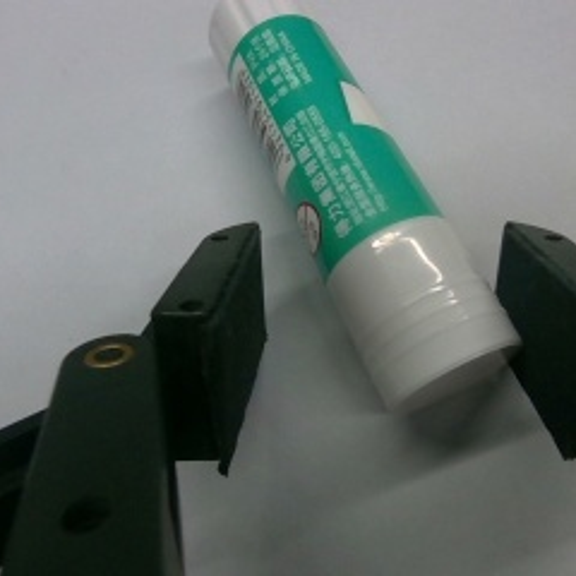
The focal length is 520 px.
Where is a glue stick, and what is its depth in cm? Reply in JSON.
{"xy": [433, 332], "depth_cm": 8.2}
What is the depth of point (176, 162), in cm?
12.5
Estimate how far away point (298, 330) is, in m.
0.107
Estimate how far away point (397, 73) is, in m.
0.138
